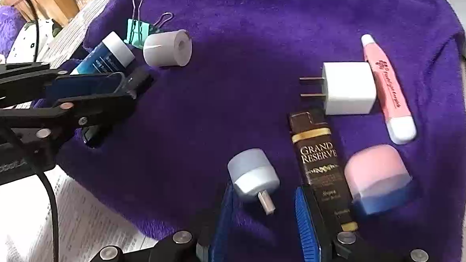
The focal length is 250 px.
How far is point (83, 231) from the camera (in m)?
0.141
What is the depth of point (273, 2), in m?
0.194
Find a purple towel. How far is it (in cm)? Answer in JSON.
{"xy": [262, 32], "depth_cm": 19.2}
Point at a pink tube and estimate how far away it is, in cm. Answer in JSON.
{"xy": [400, 122], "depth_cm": 13.1}
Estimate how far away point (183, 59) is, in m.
0.180
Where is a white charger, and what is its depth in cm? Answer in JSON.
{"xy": [349, 90], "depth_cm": 13.0}
